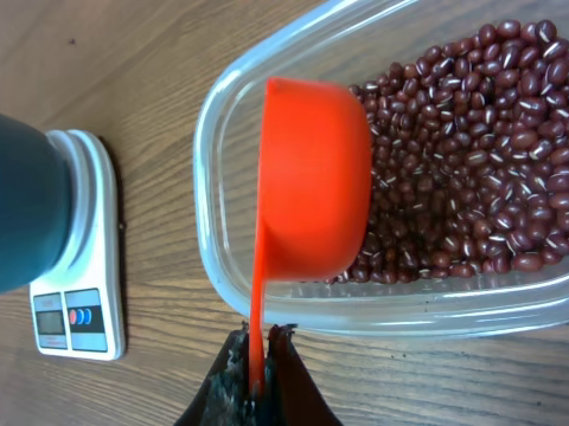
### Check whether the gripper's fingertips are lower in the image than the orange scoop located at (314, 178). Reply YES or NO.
YES

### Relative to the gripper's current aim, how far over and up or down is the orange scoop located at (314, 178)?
right: 1.1cm, then up: 3.9cm

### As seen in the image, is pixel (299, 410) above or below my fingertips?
below

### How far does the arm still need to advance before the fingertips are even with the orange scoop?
approx. 1.7cm

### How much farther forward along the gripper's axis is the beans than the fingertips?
approx. 7.1cm

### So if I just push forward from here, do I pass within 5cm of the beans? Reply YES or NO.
NO

